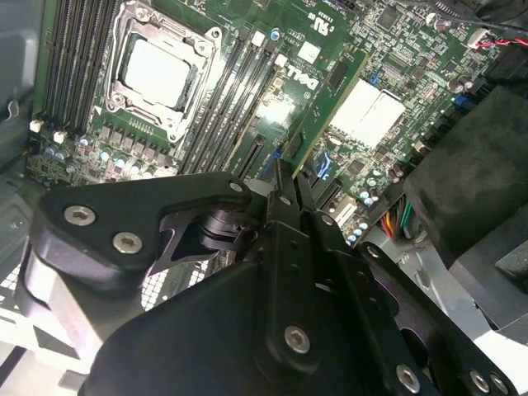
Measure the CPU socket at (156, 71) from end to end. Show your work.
True size ≈ 8.2 cm
Opposite edges: (142, 118), (173, 21)
Size in the image = √((173 - 142)² + (118 - 21)²) = 102 px
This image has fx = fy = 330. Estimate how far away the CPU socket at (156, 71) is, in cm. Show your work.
Depth = focal length · true size / size in the image = 330 · 8.2 / 102 = 26.5 cm
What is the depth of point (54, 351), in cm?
21.4
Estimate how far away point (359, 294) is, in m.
0.086
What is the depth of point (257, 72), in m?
0.250
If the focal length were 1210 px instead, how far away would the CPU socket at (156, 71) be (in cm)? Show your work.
Depth = focal length · true size / size in the image = 1210 · 8.2 / 102 = 97.3 cm
